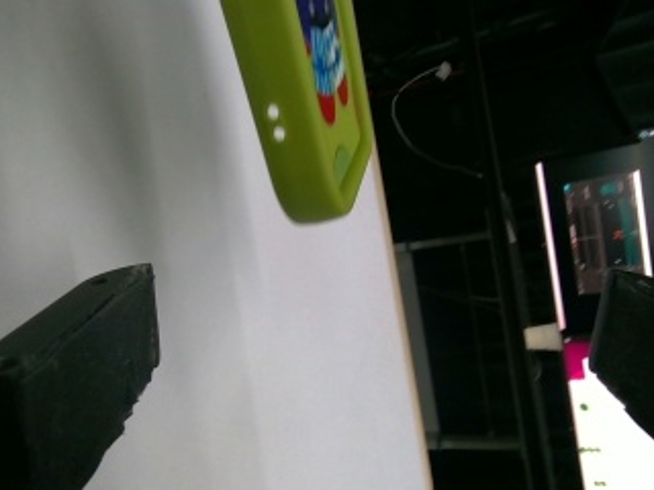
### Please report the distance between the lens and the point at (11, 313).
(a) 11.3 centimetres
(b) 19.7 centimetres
(a) 11.3 centimetres

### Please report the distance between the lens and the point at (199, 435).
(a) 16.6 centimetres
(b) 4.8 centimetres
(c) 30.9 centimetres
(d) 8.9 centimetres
(a) 16.6 centimetres

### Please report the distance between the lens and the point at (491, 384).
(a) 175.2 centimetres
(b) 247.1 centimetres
(a) 175.2 centimetres

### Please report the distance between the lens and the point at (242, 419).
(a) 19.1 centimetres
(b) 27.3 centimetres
(a) 19.1 centimetres

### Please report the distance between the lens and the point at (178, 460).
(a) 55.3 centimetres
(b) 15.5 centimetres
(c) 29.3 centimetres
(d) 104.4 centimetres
(b) 15.5 centimetres

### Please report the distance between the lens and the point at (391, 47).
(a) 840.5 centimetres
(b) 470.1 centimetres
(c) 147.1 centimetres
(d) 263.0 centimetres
(c) 147.1 centimetres

